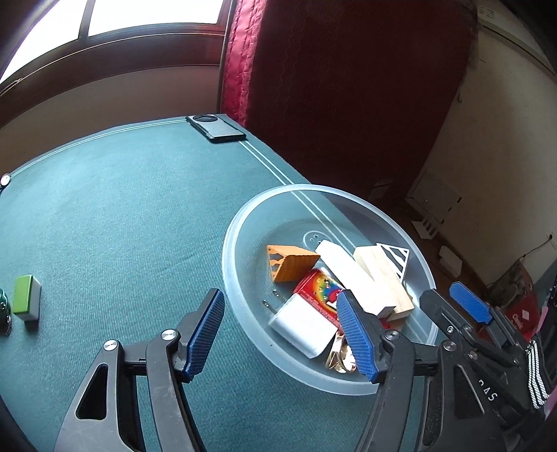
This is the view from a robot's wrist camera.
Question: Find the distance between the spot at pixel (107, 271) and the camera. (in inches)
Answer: approximately 5.8 in

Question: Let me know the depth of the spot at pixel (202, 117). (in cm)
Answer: approximately 42.3 cm

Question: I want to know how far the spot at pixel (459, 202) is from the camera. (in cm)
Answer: approximately 135.5 cm

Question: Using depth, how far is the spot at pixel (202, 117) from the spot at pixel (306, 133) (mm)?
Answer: approximately 289 mm

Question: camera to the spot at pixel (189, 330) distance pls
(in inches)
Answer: approximately 3.0 in

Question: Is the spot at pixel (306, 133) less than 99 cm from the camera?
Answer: yes

